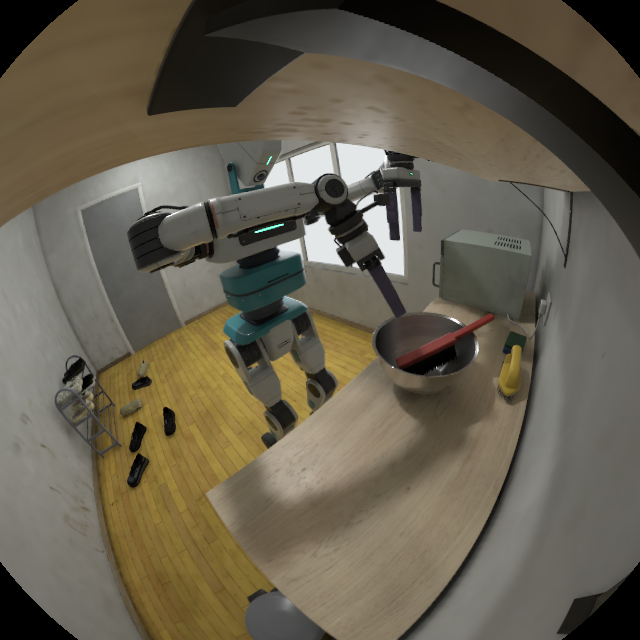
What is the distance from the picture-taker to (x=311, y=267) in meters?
2.445

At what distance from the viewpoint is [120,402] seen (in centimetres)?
174.0

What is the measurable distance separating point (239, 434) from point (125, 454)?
1.016m

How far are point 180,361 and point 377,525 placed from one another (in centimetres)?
253.2

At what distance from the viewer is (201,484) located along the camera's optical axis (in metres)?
1.077

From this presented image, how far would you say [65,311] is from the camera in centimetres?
175.4

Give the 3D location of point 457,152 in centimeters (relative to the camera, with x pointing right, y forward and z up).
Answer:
(11.4, 14.4, 13.9)

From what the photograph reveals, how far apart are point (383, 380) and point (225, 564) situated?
118.0 cm

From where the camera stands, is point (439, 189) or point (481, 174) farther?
point (439, 189)

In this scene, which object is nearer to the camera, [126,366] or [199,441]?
[199,441]

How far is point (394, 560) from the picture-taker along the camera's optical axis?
9.10 inches

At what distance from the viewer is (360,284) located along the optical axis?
2.058 meters

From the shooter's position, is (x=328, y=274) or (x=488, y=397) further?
(x=328, y=274)

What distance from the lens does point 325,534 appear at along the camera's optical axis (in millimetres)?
294

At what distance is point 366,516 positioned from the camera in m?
0.314

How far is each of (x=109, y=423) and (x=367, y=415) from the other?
229.3cm

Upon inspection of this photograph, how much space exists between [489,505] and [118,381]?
3.202 metres

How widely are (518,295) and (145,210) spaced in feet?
11.451

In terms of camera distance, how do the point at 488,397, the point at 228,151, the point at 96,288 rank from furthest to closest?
the point at 96,288 > the point at 228,151 > the point at 488,397

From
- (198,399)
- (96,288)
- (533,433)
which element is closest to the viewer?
(533,433)

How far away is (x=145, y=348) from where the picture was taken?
103.80 inches

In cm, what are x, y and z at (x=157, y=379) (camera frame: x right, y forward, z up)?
(-165.5, 202.6, -60.6)

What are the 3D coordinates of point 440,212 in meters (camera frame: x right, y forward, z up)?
(0.749, 1.273, 0.668)
